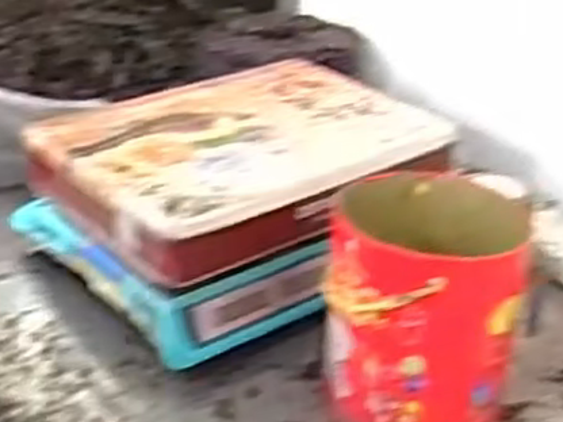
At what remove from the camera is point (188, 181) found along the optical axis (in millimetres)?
877

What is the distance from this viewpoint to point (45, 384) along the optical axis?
0.879 m

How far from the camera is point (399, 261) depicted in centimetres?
77.1

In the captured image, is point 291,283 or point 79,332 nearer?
point 291,283

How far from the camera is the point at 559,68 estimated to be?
1151 mm

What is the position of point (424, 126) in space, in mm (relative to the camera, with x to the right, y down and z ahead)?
(150, -89, 1012)

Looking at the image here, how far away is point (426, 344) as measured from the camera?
785mm

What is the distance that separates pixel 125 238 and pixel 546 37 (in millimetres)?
585

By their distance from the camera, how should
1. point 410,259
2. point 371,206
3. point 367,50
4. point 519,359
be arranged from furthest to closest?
point 367,50
point 519,359
point 371,206
point 410,259

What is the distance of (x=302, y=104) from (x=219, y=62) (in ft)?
0.717

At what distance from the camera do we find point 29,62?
1.264 metres

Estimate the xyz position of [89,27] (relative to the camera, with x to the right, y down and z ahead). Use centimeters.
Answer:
(-25.2, -24.1, 127.8)

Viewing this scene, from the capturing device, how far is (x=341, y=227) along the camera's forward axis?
787 millimetres

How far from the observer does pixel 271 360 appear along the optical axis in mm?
938

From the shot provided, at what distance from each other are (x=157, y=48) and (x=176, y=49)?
0.026 metres

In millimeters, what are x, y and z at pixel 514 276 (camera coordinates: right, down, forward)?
(191, 54, 784)

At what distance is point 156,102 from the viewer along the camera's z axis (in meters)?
1.058

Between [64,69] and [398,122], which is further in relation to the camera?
[64,69]

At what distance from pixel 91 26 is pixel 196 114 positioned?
333mm

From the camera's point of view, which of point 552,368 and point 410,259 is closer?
point 410,259

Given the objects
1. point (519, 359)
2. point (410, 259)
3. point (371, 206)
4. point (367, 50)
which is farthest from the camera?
point (367, 50)

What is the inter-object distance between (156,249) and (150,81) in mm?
466

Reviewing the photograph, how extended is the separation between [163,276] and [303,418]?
0.177 meters
